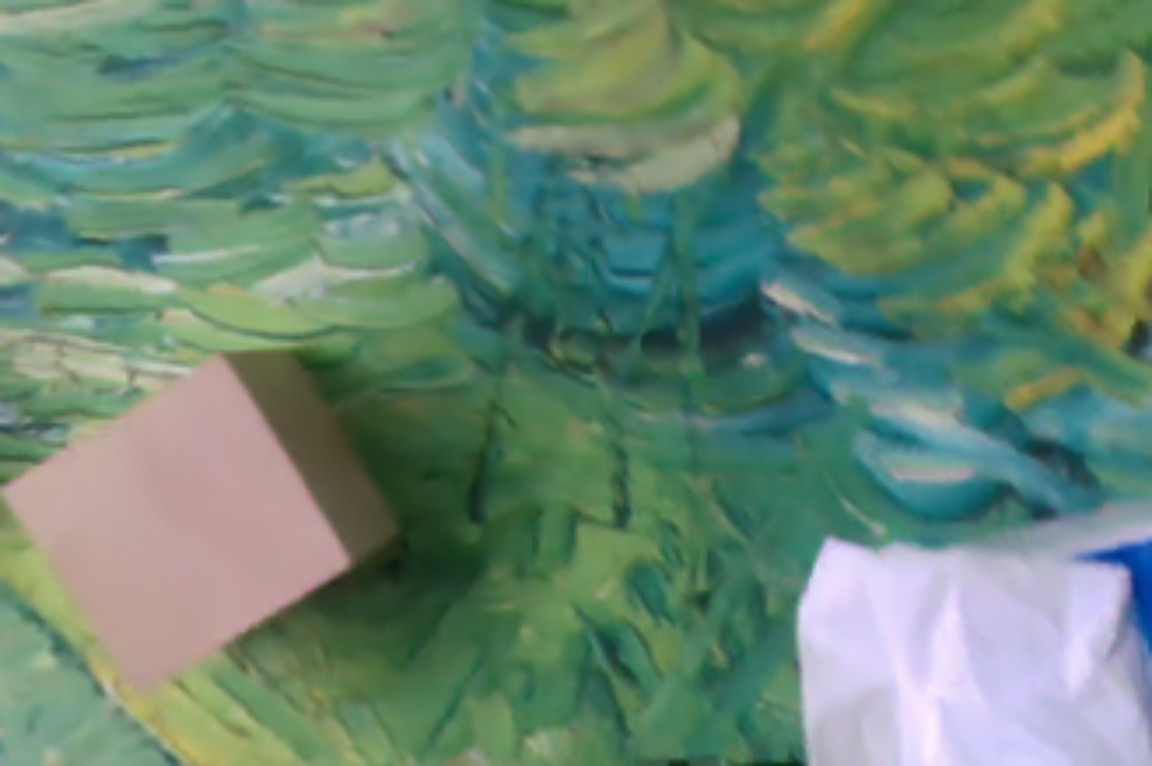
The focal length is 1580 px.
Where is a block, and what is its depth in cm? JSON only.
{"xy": [211, 505], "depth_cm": 36.9}
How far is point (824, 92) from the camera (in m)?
0.427
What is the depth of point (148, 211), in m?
0.427
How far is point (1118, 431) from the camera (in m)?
0.427
